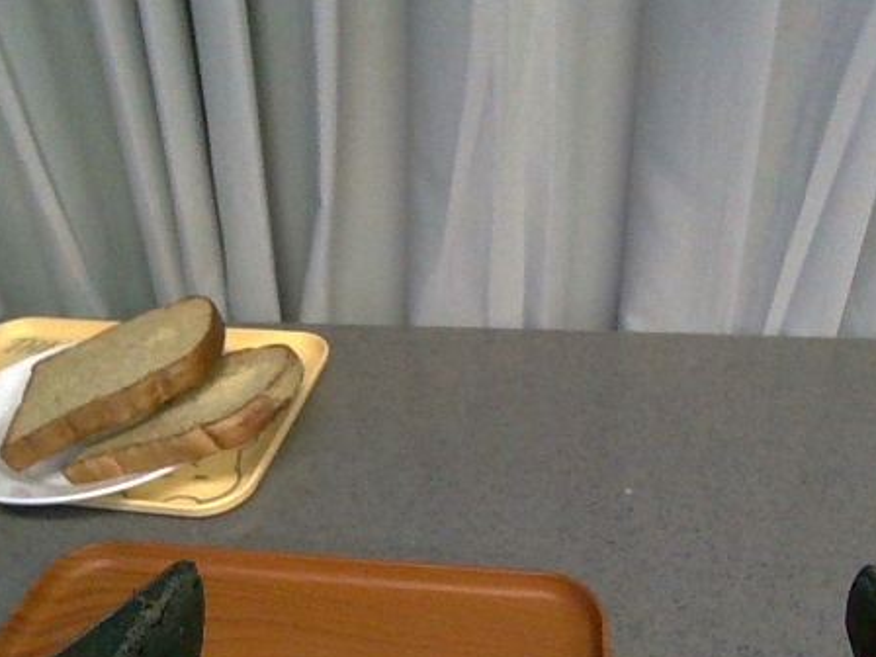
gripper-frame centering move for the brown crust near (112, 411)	left by 219 mm / down by 163 mm
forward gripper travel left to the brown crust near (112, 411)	326 mm
